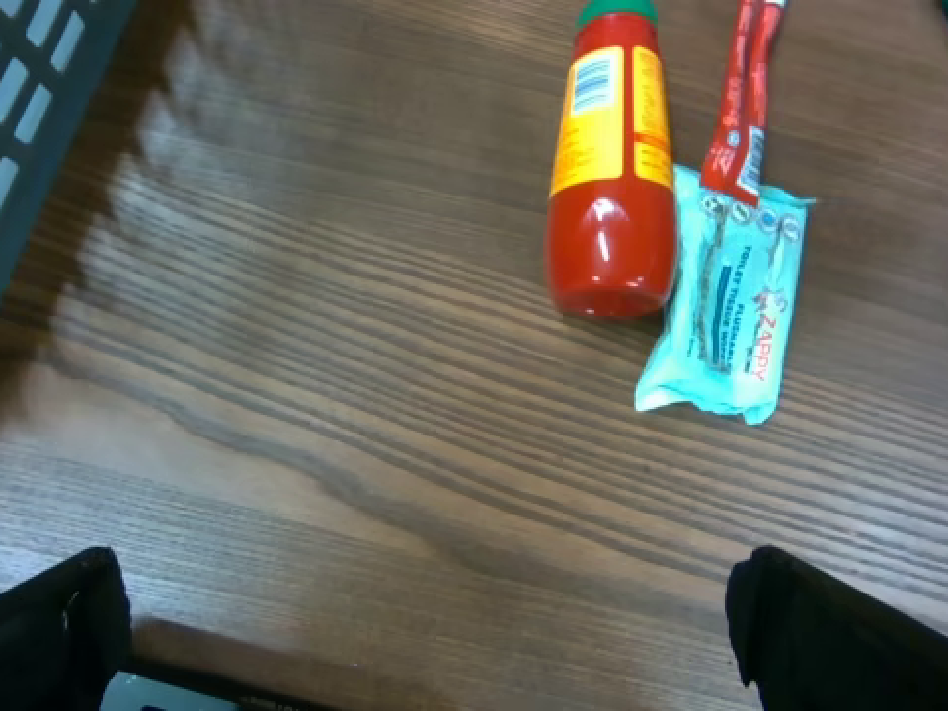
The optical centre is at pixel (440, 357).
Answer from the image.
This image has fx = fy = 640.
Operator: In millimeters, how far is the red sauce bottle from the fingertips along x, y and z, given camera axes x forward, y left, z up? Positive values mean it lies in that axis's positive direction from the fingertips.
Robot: (187, -80, 97)
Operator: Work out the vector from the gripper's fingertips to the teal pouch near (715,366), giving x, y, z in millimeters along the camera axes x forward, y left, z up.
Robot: (213, -136, 29)
